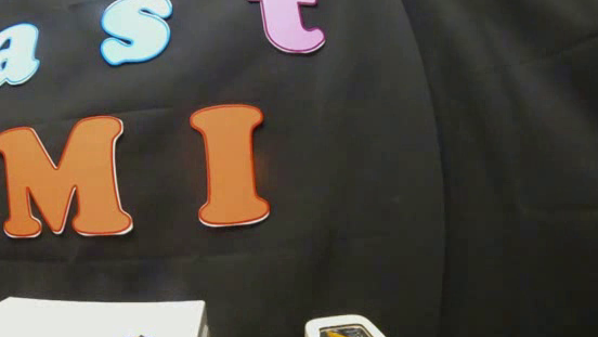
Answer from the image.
- depth at the point at <113, 83>: 0.697 metres.
- sensor-to-point at <11, 295> distance: 0.583 metres.
- point-to-point distance the point at <463, 217>–the point at <378, 263>: 0.259 metres.
- Distance (the point at <233, 56>, the point at <113, 83>): 0.293 metres.
- depth at the point at <306, 26>: 0.840 metres.
